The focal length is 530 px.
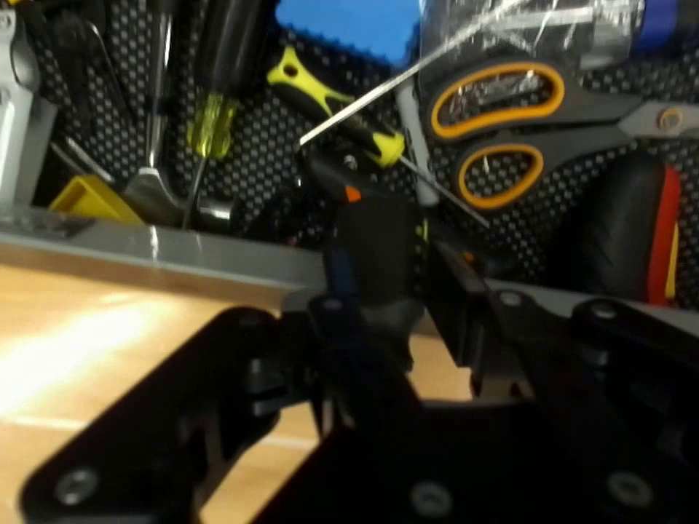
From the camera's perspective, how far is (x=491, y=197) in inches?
13.30

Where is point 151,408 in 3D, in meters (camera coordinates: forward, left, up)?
(0.090, 0.034, -0.025)

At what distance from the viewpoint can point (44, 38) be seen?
0.303 metres

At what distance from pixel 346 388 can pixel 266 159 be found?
0.268m

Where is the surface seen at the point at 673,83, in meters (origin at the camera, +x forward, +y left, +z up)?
(0.314, -0.182, 0.101)

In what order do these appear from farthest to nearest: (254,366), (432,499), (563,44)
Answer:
(563,44) → (254,366) → (432,499)

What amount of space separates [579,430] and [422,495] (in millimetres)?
28

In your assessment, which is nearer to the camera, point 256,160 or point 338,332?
point 338,332

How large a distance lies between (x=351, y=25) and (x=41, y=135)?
19.1cm

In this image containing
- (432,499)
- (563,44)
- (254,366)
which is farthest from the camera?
(563,44)

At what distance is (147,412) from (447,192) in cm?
27.4

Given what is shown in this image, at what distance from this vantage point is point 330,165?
323 millimetres

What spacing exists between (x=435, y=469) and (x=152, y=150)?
302 millimetres

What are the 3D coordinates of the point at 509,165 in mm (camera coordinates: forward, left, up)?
(333, -97, 59)

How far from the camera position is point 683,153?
12.86 inches

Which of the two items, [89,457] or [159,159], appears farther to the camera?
[159,159]

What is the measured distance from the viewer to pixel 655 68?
1.023 feet

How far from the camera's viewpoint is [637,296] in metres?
0.282

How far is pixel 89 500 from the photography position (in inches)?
2.82

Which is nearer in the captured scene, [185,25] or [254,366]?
[254,366]

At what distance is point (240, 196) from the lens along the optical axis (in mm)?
350

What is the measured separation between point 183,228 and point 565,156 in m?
0.236

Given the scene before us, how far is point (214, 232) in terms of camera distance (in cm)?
34.8
